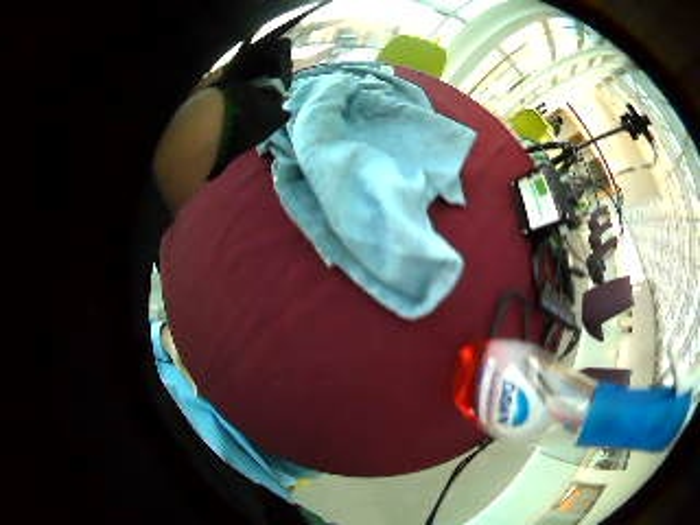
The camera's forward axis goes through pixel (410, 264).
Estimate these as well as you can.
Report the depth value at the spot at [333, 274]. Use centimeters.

15.1 centimeters

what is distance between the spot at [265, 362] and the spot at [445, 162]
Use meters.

0.302 meters

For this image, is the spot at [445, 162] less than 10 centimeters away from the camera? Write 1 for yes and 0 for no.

0

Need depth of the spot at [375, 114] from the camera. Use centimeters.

19.9 centimeters

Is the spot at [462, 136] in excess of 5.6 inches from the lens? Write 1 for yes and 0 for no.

1

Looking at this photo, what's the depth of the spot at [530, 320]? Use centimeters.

26.0 centimeters

